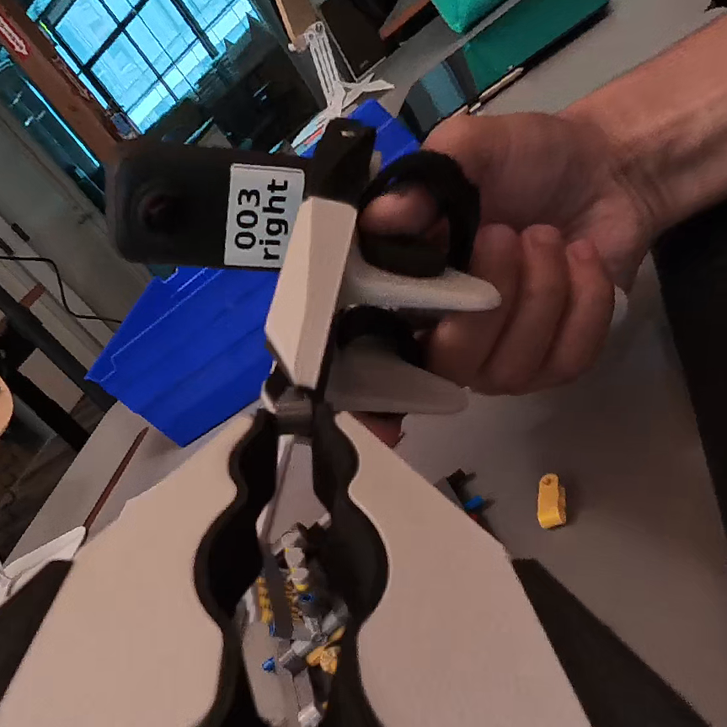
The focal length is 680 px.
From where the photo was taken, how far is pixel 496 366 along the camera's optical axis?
0.239 meters

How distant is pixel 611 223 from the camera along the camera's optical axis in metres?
0.281

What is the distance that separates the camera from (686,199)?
30.9 cm

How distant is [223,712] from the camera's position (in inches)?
2.60

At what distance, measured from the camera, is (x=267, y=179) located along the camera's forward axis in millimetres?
285

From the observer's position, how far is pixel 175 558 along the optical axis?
9.1 cm

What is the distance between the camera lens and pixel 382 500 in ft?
0.355

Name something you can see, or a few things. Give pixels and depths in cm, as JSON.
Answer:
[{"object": "table", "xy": [625, 550], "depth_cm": 23.0}, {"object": "blue bin", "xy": [187, 358], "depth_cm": 53.9}]

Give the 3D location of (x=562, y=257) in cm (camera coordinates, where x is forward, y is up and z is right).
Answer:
(24.1, 3.1, 6.3)

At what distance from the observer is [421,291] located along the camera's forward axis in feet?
0.609
